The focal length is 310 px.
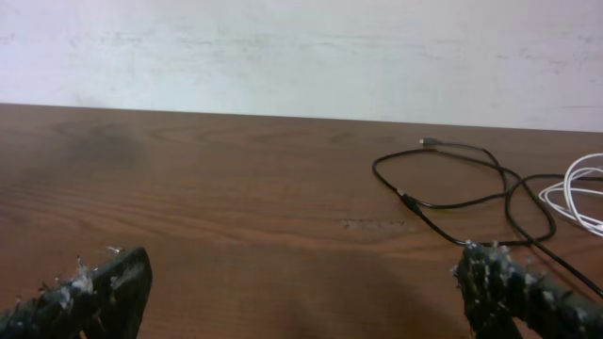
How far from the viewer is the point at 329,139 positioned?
53.8 centimetres

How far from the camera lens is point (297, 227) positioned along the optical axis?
0.352 m

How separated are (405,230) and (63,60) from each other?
28.31 inches

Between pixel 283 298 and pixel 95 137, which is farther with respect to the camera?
pixel 95 137

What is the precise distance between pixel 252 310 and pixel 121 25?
0.574m

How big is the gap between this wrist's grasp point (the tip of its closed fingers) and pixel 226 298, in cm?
20.8

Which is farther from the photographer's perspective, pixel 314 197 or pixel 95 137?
pixel 95 137

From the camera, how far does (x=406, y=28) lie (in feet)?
1.700

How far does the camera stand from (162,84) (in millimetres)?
618

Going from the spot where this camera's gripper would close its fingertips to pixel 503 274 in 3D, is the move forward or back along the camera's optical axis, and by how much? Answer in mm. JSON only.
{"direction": "back", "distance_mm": 18}

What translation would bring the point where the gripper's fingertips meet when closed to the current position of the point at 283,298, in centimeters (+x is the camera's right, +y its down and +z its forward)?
(-1.4, 8.3, 17.9)

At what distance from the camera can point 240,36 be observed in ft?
1.820

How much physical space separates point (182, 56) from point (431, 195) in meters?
0.504

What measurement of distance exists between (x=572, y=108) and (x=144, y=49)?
809 mm

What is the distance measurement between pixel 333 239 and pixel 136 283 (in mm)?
268

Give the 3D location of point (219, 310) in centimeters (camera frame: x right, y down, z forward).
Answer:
(-6.9, 12.4, 26.5)

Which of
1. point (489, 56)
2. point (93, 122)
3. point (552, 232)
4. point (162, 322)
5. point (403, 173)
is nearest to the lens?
point (162, 322)

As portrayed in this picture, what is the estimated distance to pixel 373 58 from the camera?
549mm

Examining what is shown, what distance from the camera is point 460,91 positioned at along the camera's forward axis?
0.562m

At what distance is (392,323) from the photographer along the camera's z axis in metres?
0.254

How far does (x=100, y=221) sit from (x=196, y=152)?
7.11 inches

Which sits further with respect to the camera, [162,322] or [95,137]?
[95,137]

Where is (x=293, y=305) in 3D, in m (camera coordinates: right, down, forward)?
(-0.005, 0.121, 0.269)

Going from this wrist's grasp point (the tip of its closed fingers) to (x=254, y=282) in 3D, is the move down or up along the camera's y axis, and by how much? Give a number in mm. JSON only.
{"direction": "down", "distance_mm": 74}

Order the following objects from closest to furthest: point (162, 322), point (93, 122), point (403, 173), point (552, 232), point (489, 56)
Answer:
point (162, 322)
point (552, 232)
point (403, 173)
point (489, 56)
point (93, 122)

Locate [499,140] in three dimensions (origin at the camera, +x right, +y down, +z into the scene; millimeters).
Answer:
(357, -49, 539)

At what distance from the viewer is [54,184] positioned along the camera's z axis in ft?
1.392
